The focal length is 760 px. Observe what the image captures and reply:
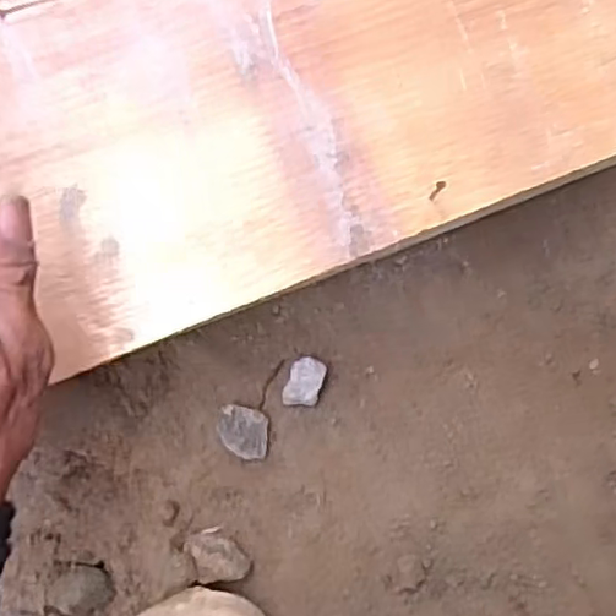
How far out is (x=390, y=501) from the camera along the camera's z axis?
0.472 metres

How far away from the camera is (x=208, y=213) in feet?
1.336

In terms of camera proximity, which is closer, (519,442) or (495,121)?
(495,121)

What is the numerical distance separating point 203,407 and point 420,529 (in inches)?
6.03

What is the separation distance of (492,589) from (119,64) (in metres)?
0.378

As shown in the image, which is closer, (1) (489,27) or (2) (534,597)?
(1) (489,27)

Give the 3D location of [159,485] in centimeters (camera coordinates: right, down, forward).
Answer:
(-8.8, 10.6, 46.1)

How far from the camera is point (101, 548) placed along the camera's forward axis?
1.499ft

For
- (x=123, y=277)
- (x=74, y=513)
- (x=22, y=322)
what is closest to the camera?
(x=22, y=322)

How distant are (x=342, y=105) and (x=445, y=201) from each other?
0.251 feet

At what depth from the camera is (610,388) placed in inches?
19.09

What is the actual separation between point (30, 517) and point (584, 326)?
35.9cm

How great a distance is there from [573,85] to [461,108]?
6.5 cm

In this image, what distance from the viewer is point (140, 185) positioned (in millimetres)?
407

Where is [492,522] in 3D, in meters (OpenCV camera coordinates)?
(0.115, 0.134, 0.475)

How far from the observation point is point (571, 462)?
48.2 centimetres

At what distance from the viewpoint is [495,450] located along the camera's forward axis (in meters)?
0.481

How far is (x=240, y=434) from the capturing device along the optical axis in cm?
44.7

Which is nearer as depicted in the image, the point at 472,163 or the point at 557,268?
the point at 472,163

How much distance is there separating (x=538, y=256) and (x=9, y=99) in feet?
1.056

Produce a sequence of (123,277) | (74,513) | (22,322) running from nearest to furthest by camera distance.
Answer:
1. (22,322)
2. (123,277)
3. (74,513)

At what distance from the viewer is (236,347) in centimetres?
46.9

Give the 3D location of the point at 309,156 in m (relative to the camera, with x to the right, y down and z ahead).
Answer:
(0.001, -0.082, 0.411)
